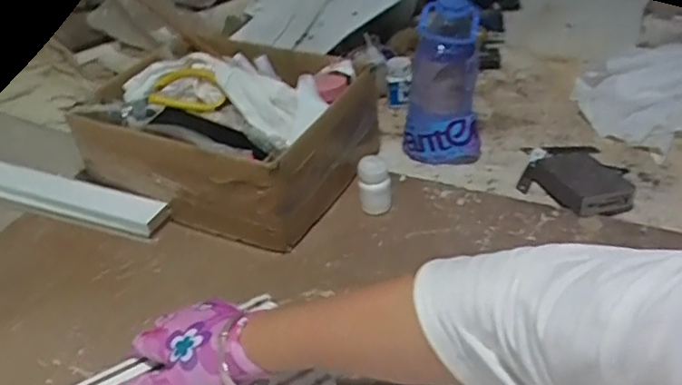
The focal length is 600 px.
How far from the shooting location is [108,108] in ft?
2.486

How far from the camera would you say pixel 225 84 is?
757mm

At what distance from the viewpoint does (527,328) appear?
299 millimetres

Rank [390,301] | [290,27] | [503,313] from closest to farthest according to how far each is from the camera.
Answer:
[503,313]
[390,301]
[290,27]

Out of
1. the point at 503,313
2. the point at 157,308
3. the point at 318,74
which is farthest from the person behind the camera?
the point at 318,74

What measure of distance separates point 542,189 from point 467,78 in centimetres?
16.6

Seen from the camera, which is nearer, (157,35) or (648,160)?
(648,160)

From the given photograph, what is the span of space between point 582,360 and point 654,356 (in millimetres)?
39

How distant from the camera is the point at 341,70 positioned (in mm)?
793

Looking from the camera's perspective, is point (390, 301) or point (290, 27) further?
point (290, 27)

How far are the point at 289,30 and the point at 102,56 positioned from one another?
392 mm

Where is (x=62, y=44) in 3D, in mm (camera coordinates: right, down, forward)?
(-548, -291, 1173)

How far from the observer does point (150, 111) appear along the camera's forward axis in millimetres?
777

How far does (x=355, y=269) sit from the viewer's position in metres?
0.673

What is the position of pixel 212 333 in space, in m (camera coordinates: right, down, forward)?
(-0.102, 0.112, 0.472)

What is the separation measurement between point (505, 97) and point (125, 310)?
638 mm

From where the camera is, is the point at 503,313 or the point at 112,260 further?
the point at 112,260

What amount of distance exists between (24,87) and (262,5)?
19.47 inches

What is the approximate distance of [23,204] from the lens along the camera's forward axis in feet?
2.606

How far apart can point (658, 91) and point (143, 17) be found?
896mm

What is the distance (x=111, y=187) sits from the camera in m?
0.780

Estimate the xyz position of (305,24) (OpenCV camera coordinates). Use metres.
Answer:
(-0.063, -0.294, 1.043)

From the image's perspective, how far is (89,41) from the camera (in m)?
1.157
